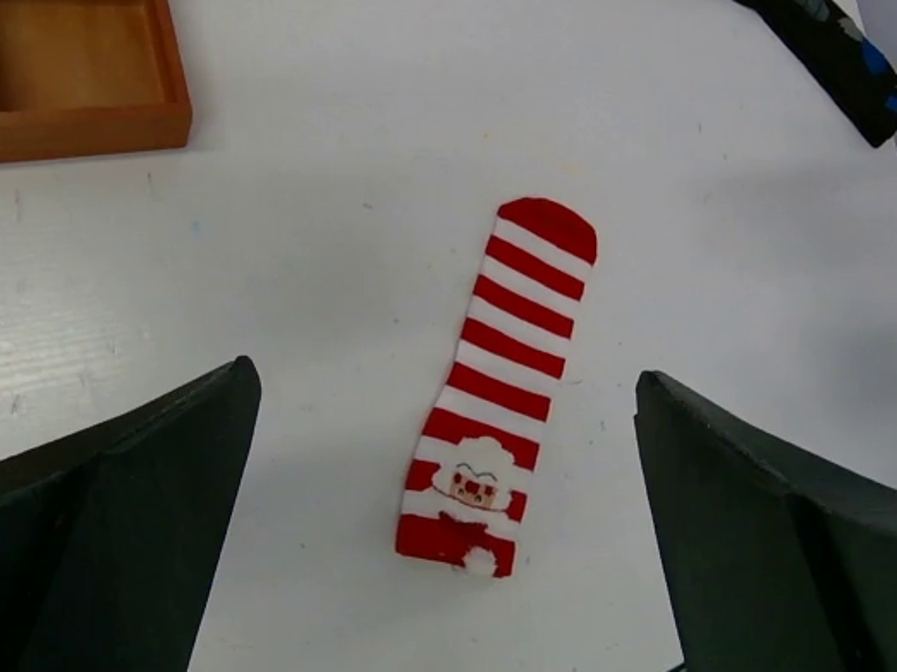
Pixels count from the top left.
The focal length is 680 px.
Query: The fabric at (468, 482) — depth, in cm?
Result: Approx. 42.2cm.
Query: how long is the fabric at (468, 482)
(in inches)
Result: Approx. 9.9in.
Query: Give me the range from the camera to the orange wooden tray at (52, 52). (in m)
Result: Approx. 0.357m.
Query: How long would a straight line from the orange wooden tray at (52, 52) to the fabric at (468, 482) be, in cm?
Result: Approx. 33.9cm.
